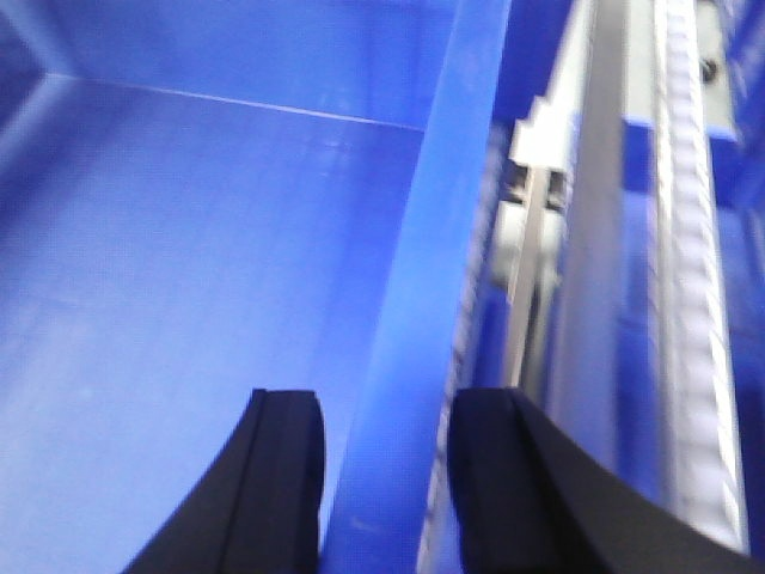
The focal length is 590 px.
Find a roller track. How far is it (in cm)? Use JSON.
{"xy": [689, 239], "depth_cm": 44.9}
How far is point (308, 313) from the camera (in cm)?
30.3
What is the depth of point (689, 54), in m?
0.581
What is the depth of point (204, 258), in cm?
32.1
